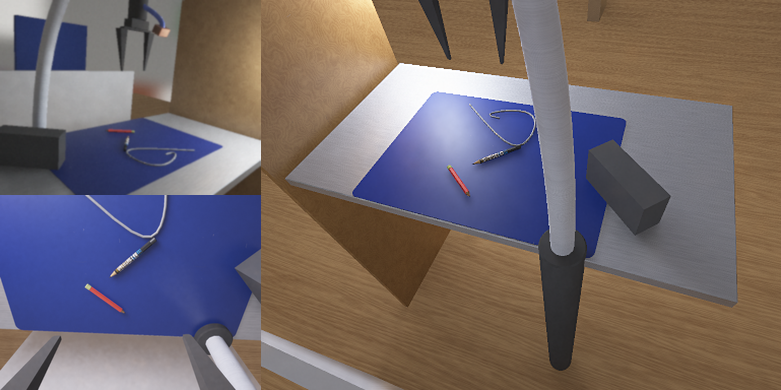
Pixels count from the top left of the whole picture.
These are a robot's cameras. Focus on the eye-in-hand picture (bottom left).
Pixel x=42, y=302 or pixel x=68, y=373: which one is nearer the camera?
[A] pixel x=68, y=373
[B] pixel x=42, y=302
[B] pixel x=42, y=302

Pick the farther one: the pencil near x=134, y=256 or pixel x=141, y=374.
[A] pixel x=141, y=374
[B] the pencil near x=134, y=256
[A] pixel x=141, y=374

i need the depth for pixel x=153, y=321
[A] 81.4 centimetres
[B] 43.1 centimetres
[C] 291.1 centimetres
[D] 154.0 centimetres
[B] 43.1 centimetres

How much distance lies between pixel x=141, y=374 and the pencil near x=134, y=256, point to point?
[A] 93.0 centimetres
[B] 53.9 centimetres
[B] 53.9 centimetres

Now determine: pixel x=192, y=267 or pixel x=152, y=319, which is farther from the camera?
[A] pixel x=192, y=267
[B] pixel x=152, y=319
[B] pixel x=152, y=319

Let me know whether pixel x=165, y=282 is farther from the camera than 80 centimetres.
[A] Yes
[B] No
[B] No

